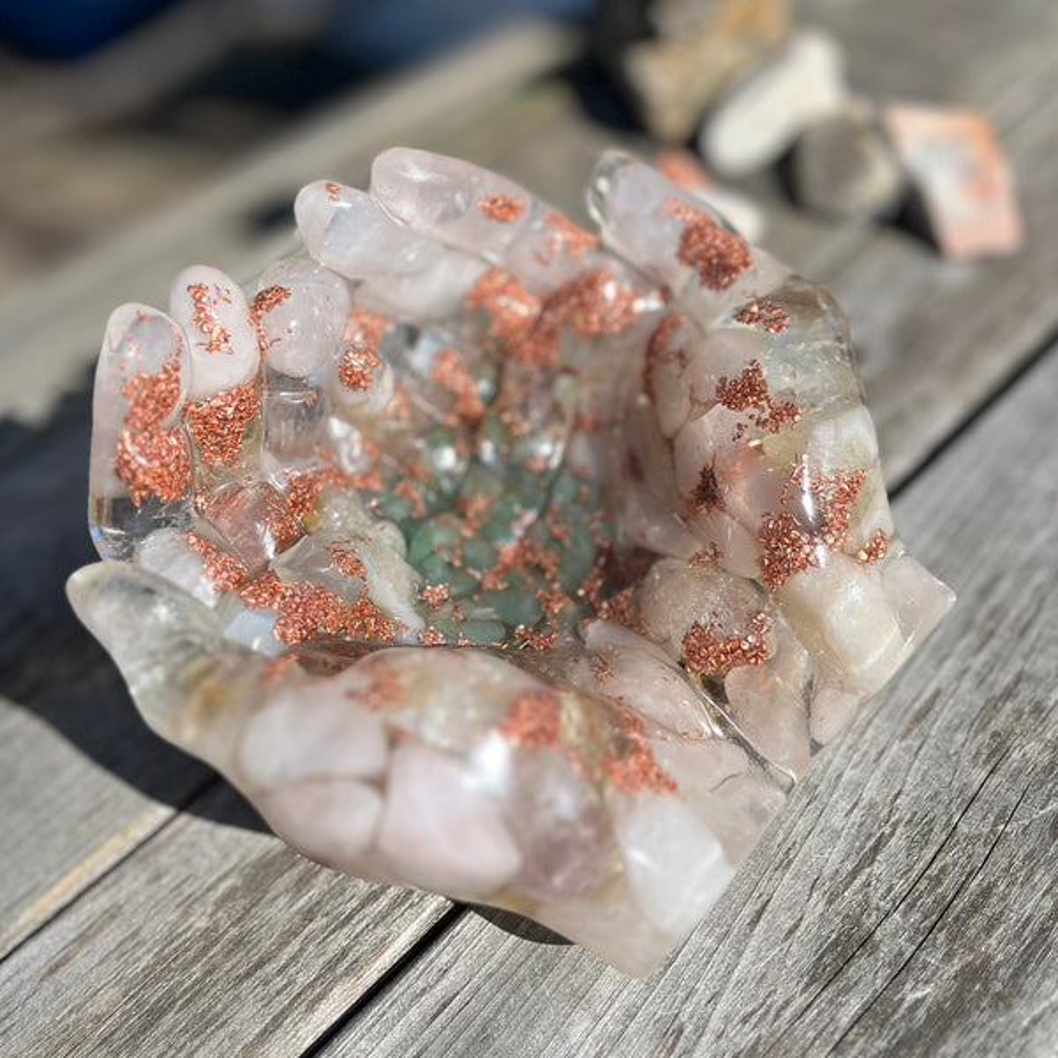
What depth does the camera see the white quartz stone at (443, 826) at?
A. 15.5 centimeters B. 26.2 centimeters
B. 26.2 centimeters
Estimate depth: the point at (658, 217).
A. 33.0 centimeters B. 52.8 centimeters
A. 33.0 centimeters
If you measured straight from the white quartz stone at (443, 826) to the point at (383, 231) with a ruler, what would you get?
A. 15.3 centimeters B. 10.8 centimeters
B. 10.8 centimeters
